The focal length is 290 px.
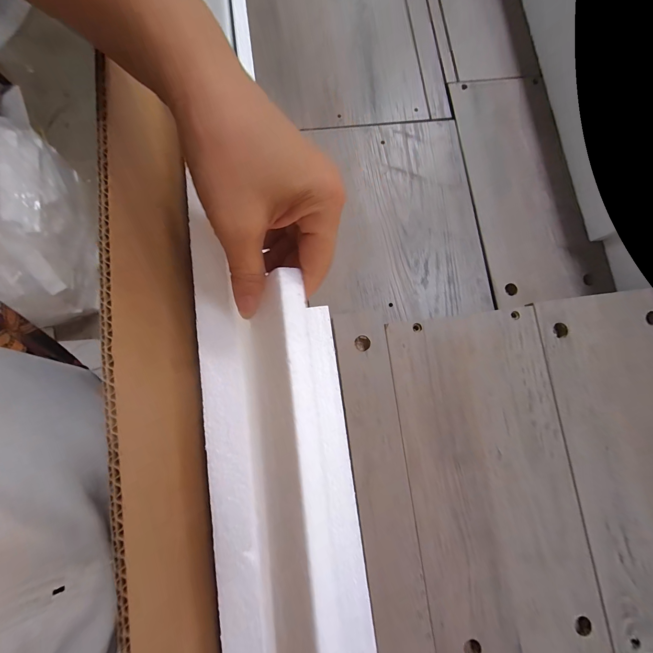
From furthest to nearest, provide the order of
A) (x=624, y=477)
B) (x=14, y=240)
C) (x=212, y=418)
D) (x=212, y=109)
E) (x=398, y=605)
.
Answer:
(x=14, y=240)
(x=624, y=477)
(x=398, y=605)
(x=212, y=418)
(x=212, y=109)

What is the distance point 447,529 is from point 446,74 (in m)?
0.505

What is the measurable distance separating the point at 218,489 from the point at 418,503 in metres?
0.166

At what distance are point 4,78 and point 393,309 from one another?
206.5cm

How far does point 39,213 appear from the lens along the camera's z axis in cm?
89.0

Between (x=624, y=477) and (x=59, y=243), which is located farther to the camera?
(x=59, y=243)

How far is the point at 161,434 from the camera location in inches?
6.26

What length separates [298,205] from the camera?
146mm

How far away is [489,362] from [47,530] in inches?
12.40

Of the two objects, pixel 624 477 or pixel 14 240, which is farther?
pixel 14 240

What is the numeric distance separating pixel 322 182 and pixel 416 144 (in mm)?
286

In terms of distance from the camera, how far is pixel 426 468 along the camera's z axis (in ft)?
0.828

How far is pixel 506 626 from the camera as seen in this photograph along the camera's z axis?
24.0cm

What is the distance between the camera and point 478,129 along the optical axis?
1.189 feet

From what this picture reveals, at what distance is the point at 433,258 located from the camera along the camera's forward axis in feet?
1.100

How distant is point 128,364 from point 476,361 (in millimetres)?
264

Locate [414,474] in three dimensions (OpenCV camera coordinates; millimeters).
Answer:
(75, 127, 251)

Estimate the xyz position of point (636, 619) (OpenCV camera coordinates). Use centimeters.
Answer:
(26.0, 24.6, 24.5)

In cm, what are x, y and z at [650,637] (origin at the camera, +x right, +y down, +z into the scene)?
(26.9, 25.8, 24.2)

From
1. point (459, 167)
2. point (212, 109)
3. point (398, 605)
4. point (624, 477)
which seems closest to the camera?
point (212, 109)

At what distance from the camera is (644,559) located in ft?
0.820

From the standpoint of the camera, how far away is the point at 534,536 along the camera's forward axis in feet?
0.813
